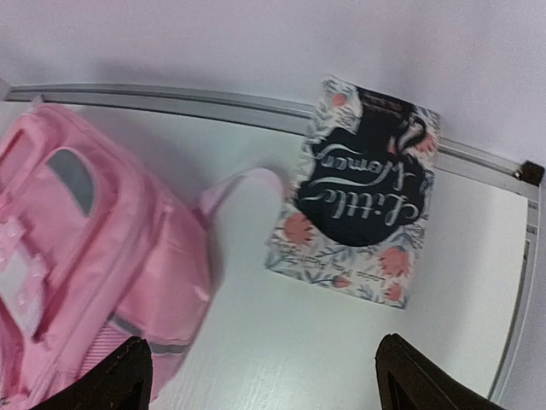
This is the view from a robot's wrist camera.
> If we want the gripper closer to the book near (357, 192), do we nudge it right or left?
Right
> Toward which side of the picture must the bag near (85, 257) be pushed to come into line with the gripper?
Right
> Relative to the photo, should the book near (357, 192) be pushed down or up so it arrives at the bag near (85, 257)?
Down
